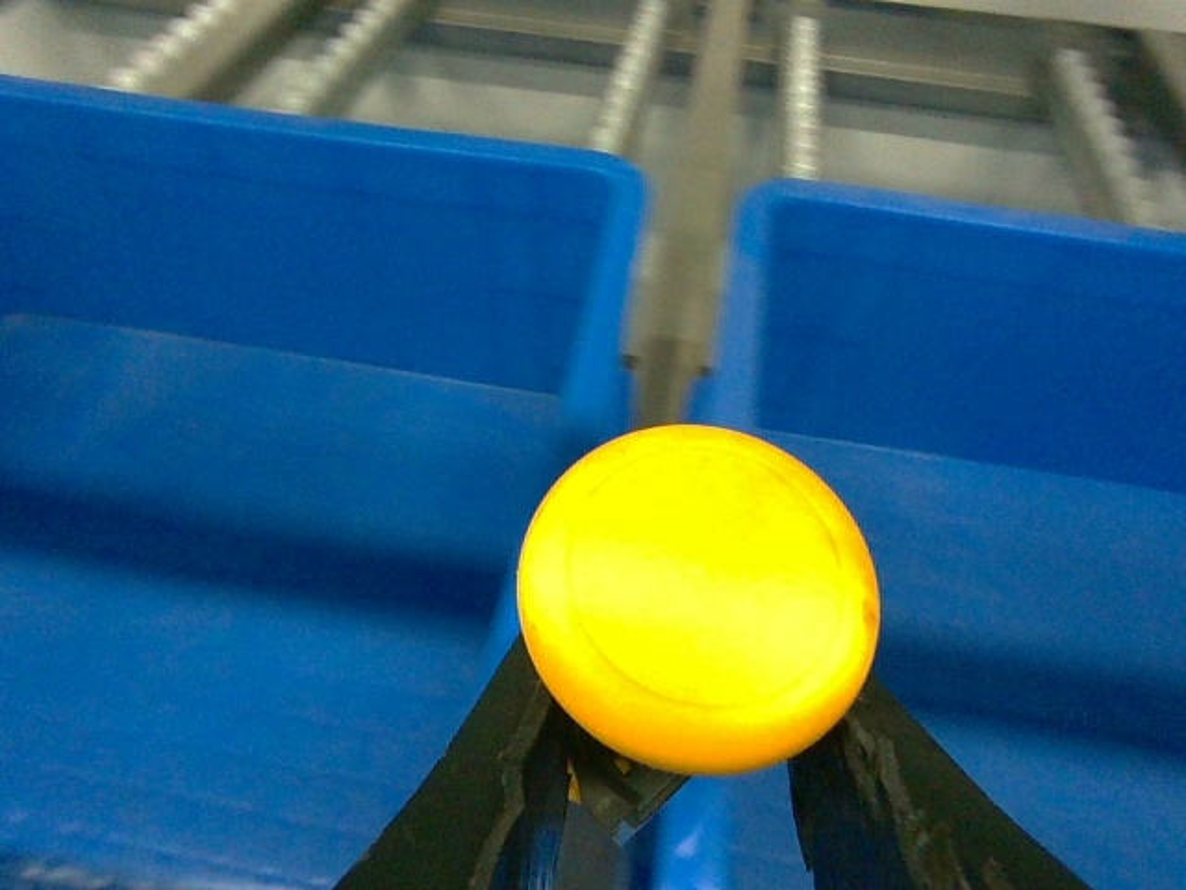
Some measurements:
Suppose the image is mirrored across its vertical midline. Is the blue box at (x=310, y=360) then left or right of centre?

right

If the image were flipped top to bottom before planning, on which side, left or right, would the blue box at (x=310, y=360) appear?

left

